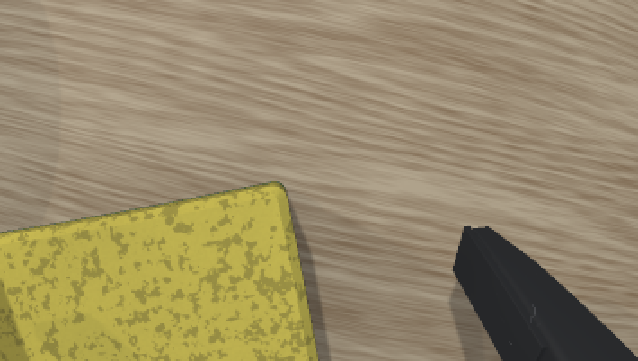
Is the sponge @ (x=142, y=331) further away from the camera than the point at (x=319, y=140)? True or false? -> False
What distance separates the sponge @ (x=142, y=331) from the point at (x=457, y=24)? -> It's about 11.2cm.
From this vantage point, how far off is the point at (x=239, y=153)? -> It's about 13.8cm away.
